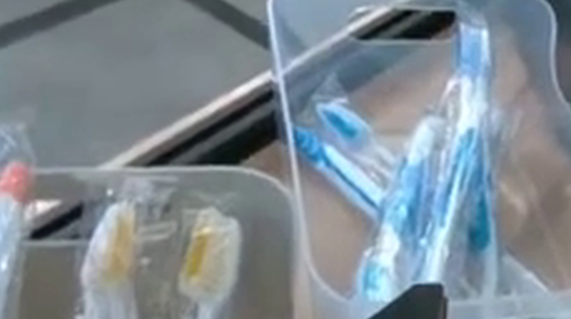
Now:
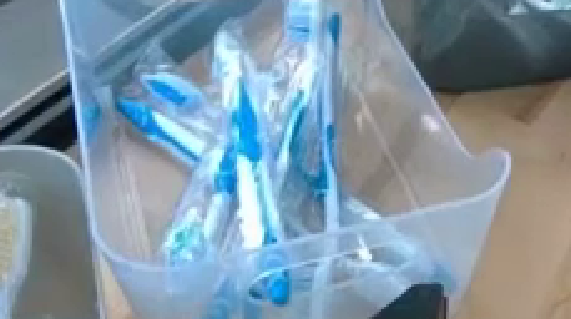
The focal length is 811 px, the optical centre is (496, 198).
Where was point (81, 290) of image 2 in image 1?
[279, 314]
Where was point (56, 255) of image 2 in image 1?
[260, 277]
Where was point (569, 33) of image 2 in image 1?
out of view
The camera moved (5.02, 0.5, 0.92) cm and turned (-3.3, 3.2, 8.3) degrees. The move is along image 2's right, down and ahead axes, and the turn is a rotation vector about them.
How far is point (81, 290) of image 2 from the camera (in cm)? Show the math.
Match in image 1: (279, 314)
Lens distortion: small
Corrected for the turn = (279, 314) rotated by (3.3, -3.2, -8.3) degrees = (248, 302)
Disparity in x = 248 - 81 = 167 px
Pixels from centre = 248 - 496 = -248 px
Depth = (focal length * move right - pixels from centre * move ahead) / disparity = (811 * 5.02 - (-248) * 0.92) / 167 = (4071.22 - (-228.16)) / 167 = 4299.38 / 167 = 25.7 cm
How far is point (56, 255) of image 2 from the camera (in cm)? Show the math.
Match in image 1: (260, 277)
Lens distortion: small
Corrected for the turn = (260, 277) rotated by (3.3, -3.2, -8.3) degrees = (222, 268)
Disparity in x = 222 - 56 = 166 px
Pixels from centre = 222 - 496 = -274 px
Depth = (focal length * move right - pixels from centre * move ahead) / disparity = (811 * 5.02 - (-274) * 0.92) / 166 = (4071.22 - (-252.08)) / 166 = 4323.3 / 166 = 26.0 cm
